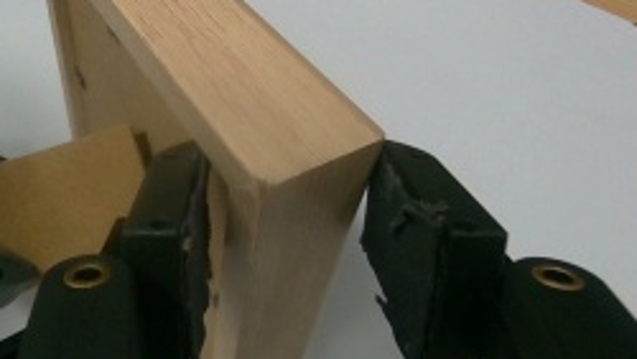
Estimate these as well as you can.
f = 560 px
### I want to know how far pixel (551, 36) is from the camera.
Around 12.0 inches

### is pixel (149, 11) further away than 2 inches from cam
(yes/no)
Yes

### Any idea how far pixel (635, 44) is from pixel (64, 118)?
Around 11.3 inches

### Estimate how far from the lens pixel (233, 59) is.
Around 3.9 inches

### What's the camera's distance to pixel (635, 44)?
Around 11.9 inches

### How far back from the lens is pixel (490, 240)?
Around 2.9 inches

